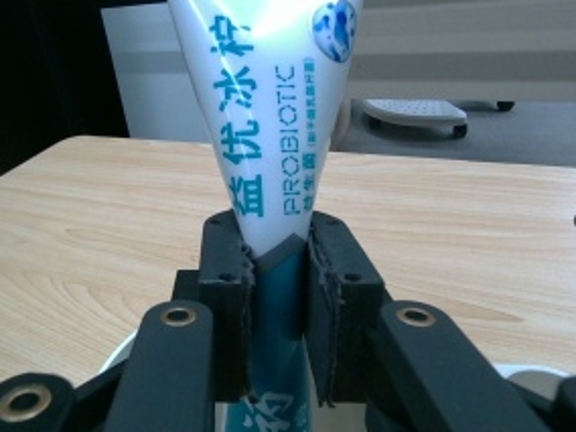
What is the depth value of the tube at (x=264, y=118)? I need it in meters. approximately 0.080 m
From the camera, how far is point (x=57, y=256)? I need it in meters. approximately 0.320 m
For my depth test, please say which of point (x=224, y=59) and point (x=491, y=153) is the farther object. point (x=491, y=153)
